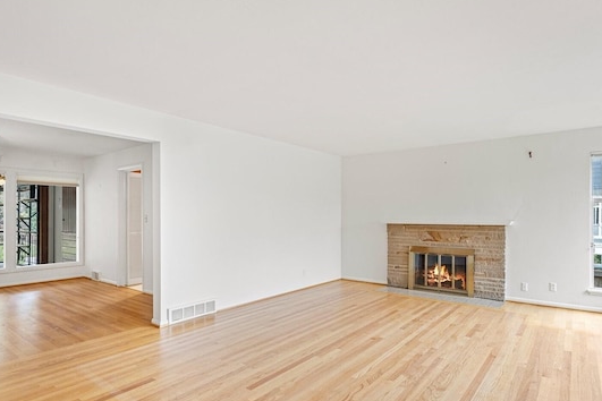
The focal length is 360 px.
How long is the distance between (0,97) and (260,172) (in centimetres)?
327

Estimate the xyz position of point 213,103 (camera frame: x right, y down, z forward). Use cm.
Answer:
(-97, -107, 411)

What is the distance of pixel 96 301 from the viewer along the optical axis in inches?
224

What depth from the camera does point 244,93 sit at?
375 centimetres

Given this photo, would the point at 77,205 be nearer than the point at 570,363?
No

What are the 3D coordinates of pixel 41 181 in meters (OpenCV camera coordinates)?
(-5.28, -0.37, 7.56)

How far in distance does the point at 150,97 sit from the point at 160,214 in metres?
1.37

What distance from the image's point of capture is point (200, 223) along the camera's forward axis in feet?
16.1

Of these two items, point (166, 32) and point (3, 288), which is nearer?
point (166, 32)

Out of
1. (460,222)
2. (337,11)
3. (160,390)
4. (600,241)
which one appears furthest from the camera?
(460,222)

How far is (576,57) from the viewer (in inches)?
111

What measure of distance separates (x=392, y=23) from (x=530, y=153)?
13.9 ft

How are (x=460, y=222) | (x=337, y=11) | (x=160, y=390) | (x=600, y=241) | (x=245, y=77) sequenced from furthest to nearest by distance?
(x=460, y=222) > (x=600, y=241) > (x=245, y=77) > (x=160, y=390) > (x=337, y=11)

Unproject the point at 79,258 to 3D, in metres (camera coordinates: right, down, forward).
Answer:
(-4.76, 1.27, 7.92)

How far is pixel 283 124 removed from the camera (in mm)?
4996

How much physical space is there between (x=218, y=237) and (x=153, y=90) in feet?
7.23

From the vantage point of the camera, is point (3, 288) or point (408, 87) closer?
point (408, 87)

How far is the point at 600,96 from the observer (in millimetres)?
3708

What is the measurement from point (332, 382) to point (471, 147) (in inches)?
185

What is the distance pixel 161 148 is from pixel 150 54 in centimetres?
177

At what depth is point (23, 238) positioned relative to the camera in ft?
24.8

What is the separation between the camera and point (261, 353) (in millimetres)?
3448

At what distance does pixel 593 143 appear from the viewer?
494cm
